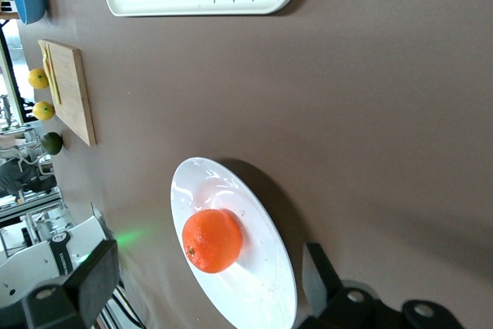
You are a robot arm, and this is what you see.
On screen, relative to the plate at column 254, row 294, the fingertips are higher.
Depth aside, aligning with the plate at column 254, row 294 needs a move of 38mm to the right and 161mm down.
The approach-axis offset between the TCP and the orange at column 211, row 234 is 185mm.
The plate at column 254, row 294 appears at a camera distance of 385mm.
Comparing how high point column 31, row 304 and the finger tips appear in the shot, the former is lower.
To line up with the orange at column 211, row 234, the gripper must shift left.
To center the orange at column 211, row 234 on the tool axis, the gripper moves 13mm to the left and 75mm down.
